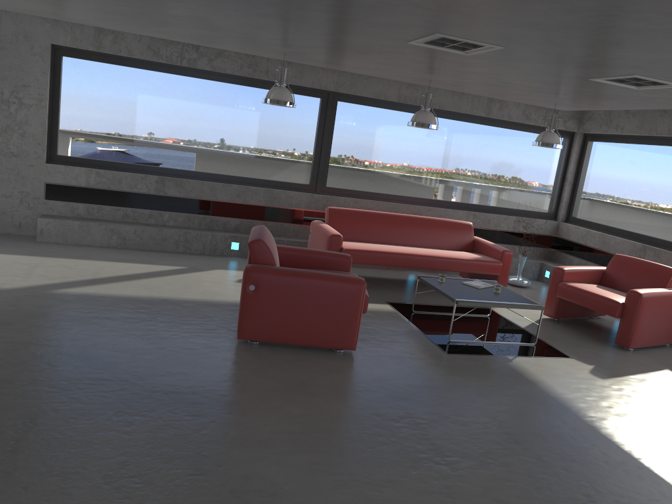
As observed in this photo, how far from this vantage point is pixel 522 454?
3.71m

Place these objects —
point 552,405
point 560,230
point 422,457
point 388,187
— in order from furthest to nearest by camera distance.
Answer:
1. point 560,230
2. point 388,187
3. point 552,405
4. point 422,457

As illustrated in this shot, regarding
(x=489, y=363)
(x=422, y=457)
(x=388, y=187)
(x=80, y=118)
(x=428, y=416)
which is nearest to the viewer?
(x=422, y=457)

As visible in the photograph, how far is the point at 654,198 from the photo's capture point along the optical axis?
26.9ft

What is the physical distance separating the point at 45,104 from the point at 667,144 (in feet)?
27.1

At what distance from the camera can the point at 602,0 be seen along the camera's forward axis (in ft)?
9.46

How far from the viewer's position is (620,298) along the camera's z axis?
21.2ft

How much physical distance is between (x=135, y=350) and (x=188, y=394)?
822 mm

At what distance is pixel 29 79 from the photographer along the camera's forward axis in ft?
23.9

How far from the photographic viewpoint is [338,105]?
8.54 m

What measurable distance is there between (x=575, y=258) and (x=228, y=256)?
18.0 feet

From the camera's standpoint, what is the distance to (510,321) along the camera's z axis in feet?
22.4

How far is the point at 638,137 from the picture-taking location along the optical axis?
8.47 metres

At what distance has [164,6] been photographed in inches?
185

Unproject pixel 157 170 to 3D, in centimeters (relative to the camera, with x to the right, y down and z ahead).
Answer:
(-246, -112, 802)

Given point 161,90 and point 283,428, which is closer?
point 283,428

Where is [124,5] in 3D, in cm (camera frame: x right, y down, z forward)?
(-178, -208, 491)

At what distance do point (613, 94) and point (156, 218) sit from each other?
5.85 meters

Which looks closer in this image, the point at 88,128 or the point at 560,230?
the point at 88,128

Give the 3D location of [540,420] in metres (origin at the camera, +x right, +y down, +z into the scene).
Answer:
(1.49, 1.23, 4.26)

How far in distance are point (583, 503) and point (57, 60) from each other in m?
7.50

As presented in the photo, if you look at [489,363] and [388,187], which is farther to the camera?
[388,187]

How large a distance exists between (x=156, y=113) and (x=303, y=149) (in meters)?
2.10
